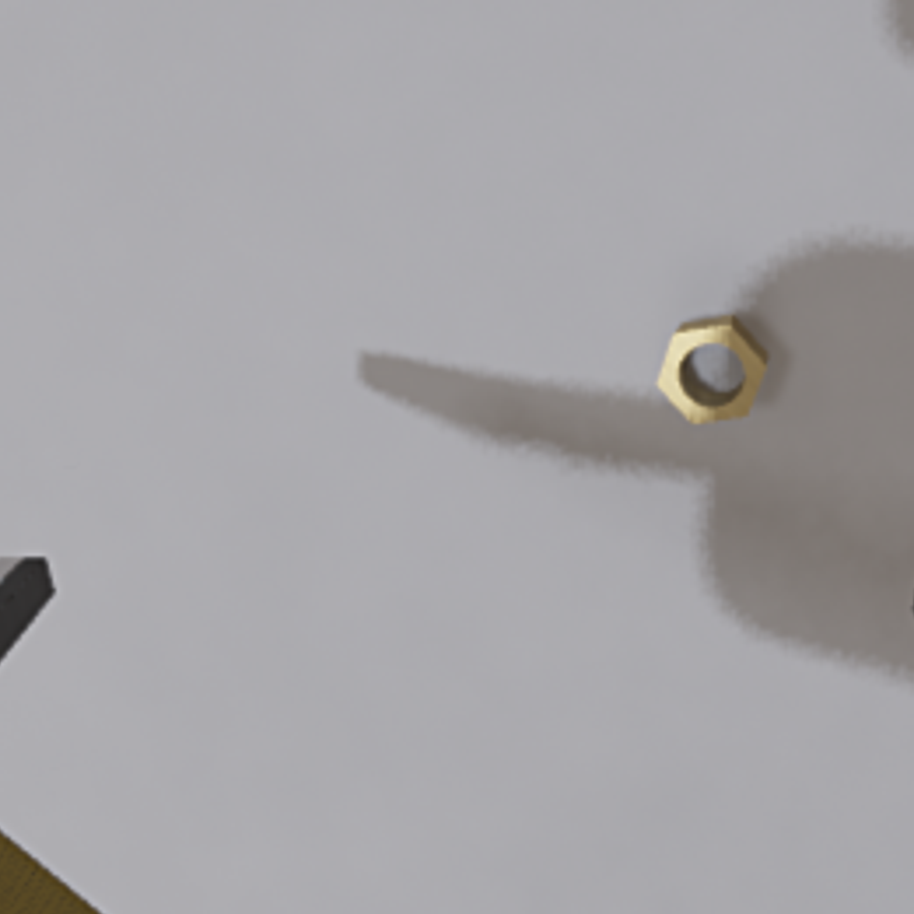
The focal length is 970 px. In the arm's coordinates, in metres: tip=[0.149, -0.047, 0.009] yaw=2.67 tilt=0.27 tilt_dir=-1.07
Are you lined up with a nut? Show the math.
Nut: pixel (712, 400)
Spot straight below the gripper: (588, 421)
Gap right in the image ≈ 0.018 m
Gap up in the image ≈ 0.006 m
Image right, in the arm's axes = (cos(yaw), sin(yaw)) = (cos(2.67), sin(2.67)) = (-0.891, 0.454)
Image up, in the arm's axes = (-sin(yaw), cos(yaw)) = (-0.454, -0.891)
Move = gap right × image right + gap up × image up = 0.018 × (-0.891, 0.454) + 0.006 × (-0.454, -0.891) = (-0.019, 0.003) m
Goal = tip + move = (0.149, -0.047) + (-0.019, 0.003) = (0.130, -0.044) m
Length of the move = √((-0.019)² + 0.003²) = 0.019 m
Lined up (within 0.02 m)? 0.019 < 0.02, so yes
